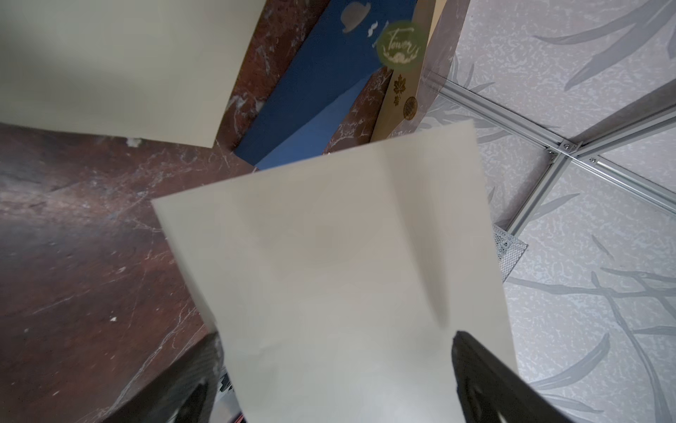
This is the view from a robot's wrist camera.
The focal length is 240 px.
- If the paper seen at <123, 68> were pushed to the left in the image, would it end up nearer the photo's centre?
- No
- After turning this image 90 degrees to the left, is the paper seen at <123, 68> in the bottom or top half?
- Bottom
